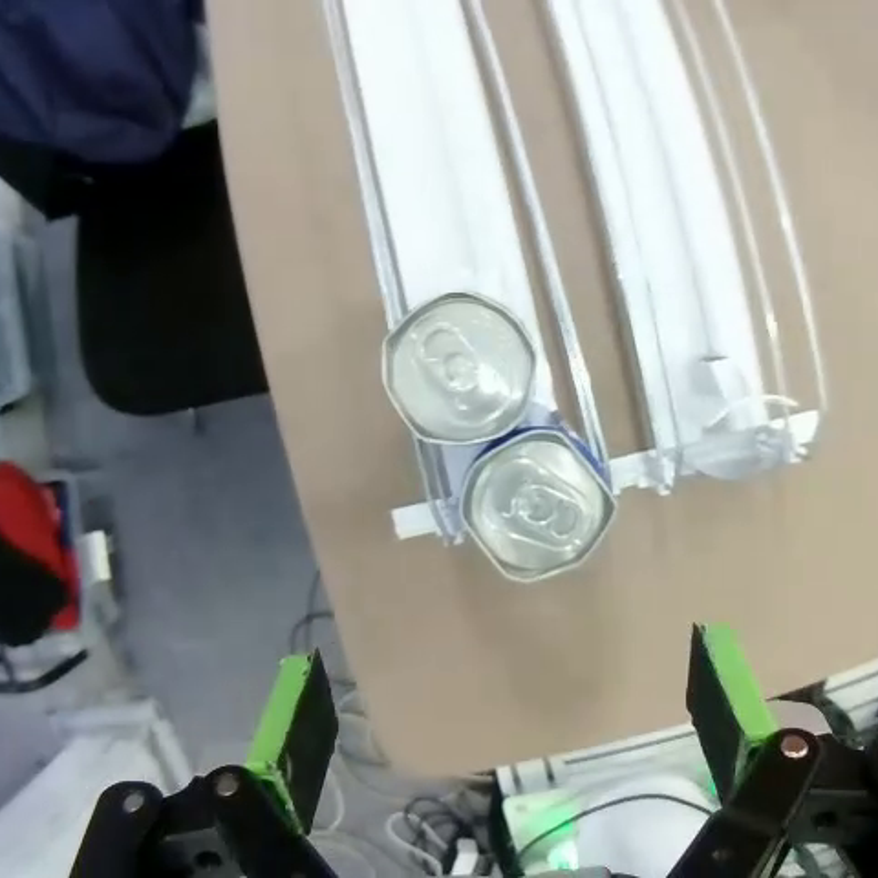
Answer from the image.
(1) How far is the can near (458, 357) from where the picture was taken?
A) 2.0 inches
B) 17.1 inches
C) 8.4 inches
D) 4.1 inches
Solution: C) 8.4 inches
(2) Is the can near (458, 357) small enough across to fit a 4.1 inches opening?
A) No
B) Yes
Solution: B) Yes
